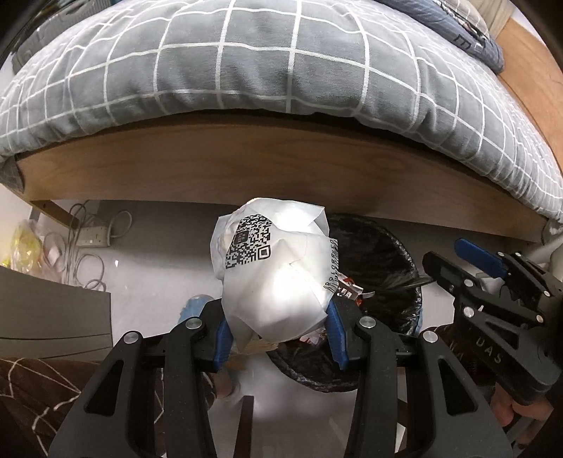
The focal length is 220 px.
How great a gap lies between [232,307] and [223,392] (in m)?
0.509

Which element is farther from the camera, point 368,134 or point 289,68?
point 368,134

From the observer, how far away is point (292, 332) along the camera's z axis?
0.085m

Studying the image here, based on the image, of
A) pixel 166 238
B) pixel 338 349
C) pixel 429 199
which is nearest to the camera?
pixel 338 349

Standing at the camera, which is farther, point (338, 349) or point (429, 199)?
point (429, 199)

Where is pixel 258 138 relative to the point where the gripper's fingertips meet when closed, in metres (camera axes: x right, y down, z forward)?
(-0.019, -0.122, 0.061)

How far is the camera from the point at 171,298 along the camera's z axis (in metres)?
0.501

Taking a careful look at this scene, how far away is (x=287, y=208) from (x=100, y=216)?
72.8cm

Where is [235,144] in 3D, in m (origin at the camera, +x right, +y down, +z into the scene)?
(-0.044, -0.086, 0.200)

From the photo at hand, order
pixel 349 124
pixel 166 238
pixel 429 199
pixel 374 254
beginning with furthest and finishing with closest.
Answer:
pixel 166 238 > pixel 374 254 > pixel 429 199 > pixel 349 124

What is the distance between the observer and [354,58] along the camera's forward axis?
0.102 metres

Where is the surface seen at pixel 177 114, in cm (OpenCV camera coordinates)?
(-9.3, -10.6, 16.1)

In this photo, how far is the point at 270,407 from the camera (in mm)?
437

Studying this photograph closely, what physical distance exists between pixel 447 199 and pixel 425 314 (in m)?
0.498

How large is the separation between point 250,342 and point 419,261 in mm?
715

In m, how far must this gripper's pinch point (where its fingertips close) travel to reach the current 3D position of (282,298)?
0.047

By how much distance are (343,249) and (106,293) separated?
26.03 inches

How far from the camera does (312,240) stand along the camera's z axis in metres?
0.099

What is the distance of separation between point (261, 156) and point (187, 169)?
0.095 metres

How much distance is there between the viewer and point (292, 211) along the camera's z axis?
11.1 centimetres

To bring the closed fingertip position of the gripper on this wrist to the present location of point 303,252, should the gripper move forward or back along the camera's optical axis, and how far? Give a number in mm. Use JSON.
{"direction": "back", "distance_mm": 36}

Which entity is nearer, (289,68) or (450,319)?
(289,68)

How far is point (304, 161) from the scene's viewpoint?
0.734 ft

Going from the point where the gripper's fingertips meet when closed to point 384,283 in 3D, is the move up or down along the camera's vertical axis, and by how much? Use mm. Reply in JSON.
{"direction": "down", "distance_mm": 69}

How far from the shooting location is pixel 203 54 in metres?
0.102

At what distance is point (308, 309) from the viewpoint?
86 mm

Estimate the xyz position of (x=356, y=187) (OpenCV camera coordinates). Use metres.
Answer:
(0.101, -0.057, 0.265)
